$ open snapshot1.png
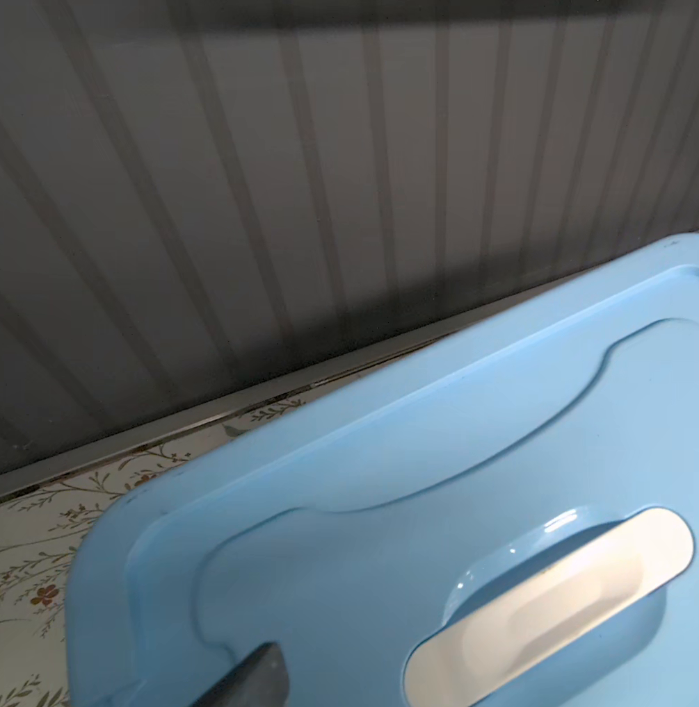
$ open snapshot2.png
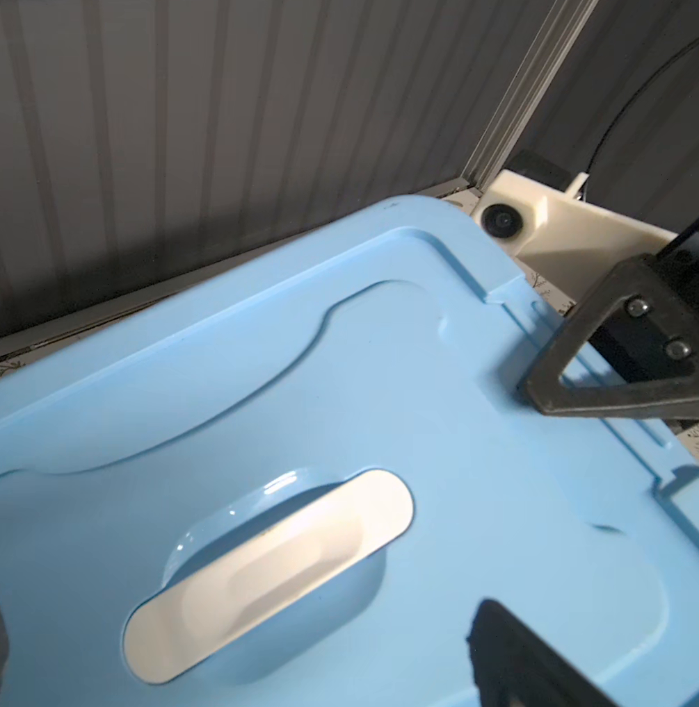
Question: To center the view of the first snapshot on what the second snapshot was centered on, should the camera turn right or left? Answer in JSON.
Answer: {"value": "right"}

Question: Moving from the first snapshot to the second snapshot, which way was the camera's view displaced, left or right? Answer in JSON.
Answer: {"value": "right"}

